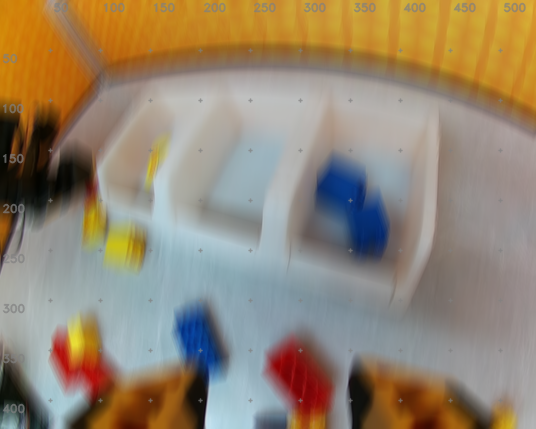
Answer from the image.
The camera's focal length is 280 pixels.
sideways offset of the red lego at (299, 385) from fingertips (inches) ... right 0.9
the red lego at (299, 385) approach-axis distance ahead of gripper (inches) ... 2.7
